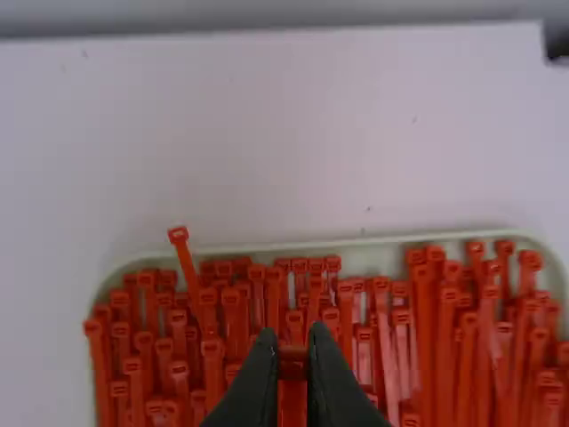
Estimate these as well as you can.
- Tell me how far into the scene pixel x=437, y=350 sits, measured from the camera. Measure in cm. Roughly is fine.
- About 19 cm from the camera.
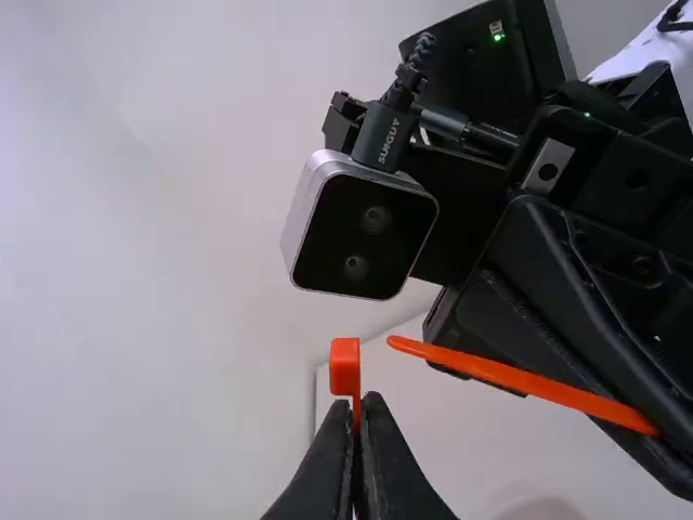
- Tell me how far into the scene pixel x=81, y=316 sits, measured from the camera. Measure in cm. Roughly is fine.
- About 50 cm from the camera.
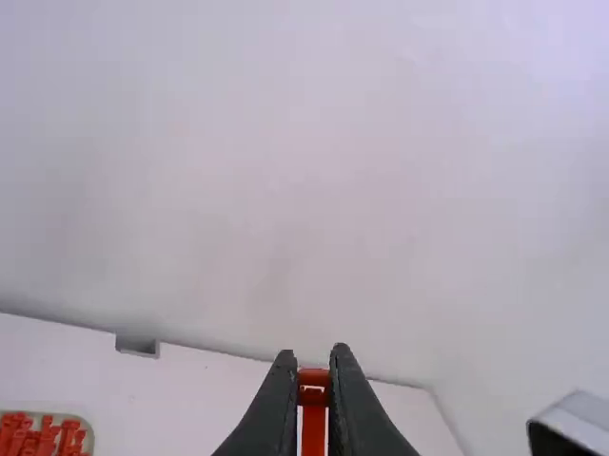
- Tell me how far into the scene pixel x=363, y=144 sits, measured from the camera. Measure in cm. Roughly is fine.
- About 51 cm from the camera.
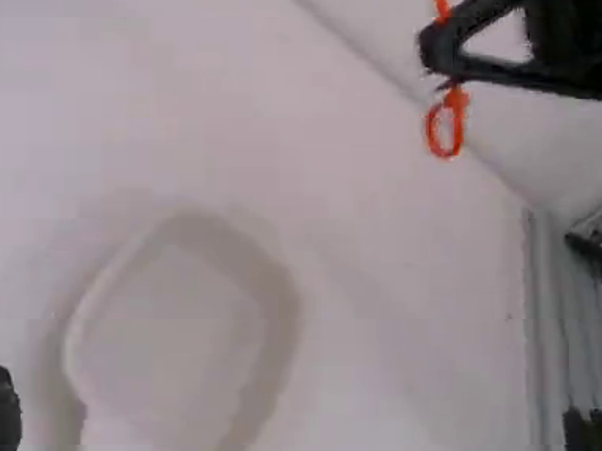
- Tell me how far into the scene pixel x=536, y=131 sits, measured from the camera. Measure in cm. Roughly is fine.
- About 94 cm from the camera.
